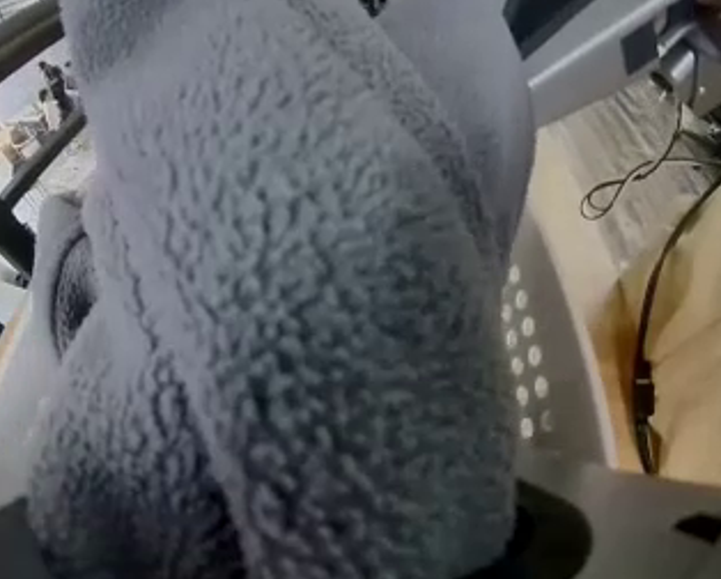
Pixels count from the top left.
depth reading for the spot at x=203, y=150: 2.3 inches
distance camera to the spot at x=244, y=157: 2.4 inches
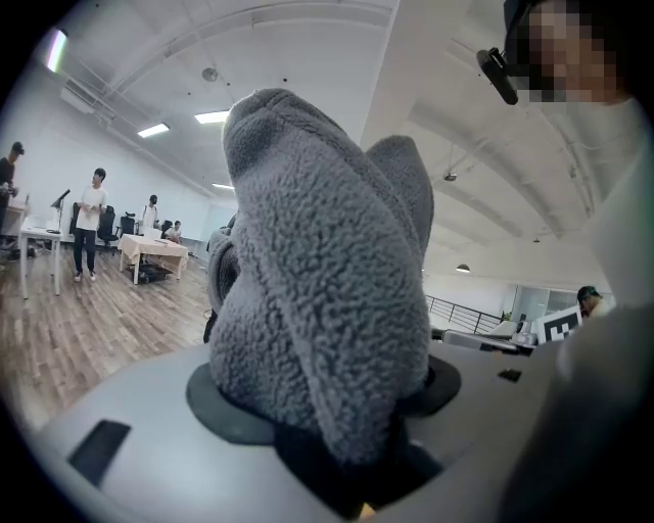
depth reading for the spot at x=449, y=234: 199.1 inches
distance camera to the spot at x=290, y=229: 2.6 inches
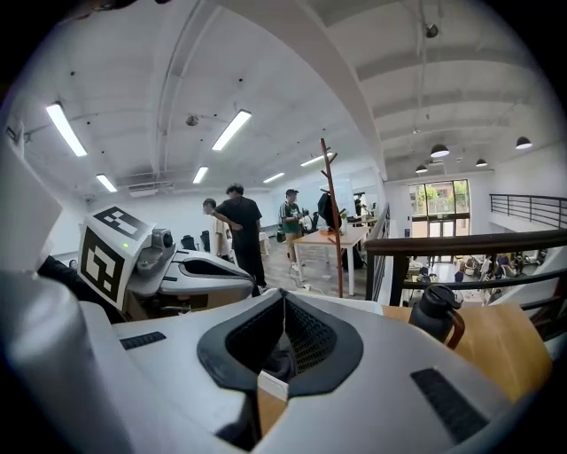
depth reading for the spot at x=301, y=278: 87.8 inches
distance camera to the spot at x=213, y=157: 147.9 inches
